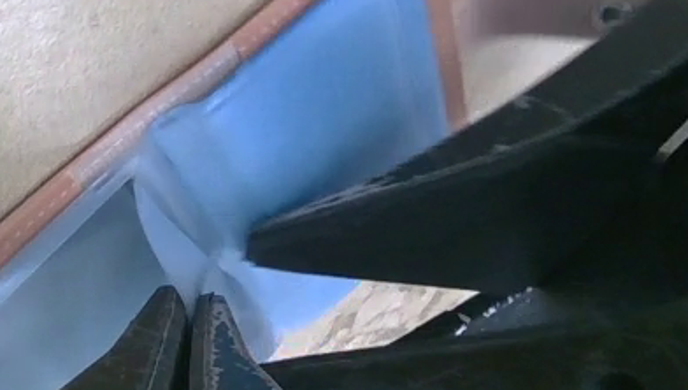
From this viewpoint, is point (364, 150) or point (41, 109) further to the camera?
point (364, 150)

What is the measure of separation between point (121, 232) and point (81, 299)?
0.018m

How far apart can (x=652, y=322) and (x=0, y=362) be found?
128mm

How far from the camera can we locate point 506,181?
6.39 inches

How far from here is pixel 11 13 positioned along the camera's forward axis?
0.401ft

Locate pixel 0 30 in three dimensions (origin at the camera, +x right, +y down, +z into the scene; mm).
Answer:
(-59, -28, 122)

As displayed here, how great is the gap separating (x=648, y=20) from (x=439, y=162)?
4.8 centimetres

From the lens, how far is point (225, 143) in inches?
6.66

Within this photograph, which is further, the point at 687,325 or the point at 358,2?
the point at 358,2

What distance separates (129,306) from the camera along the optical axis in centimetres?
17.6

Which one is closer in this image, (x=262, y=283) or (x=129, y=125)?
(x=129, y=125)

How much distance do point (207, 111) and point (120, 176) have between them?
2.4 cm

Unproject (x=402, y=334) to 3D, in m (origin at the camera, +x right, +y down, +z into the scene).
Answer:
(0.021, 0.054, 0.298)

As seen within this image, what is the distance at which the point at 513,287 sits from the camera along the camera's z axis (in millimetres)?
196

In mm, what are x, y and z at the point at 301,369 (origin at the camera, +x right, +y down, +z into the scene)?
(-9, 35, 152)

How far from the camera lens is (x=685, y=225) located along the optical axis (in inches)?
6.11

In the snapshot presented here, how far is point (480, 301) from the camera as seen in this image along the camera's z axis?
21.0 centimetres

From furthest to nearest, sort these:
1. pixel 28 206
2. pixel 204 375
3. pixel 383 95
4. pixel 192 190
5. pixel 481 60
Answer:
pixel 481 60 > pixel 383 95 > pixel 192 190 > pixel 28 206 > pixel 204 375

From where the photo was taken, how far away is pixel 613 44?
15.6 centimetres

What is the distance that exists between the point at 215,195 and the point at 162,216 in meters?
0.014

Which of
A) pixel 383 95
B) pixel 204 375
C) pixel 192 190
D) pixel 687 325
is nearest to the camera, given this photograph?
pixel 204 375

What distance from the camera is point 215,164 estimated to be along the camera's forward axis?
0.557 feet

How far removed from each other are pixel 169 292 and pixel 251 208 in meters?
0.047
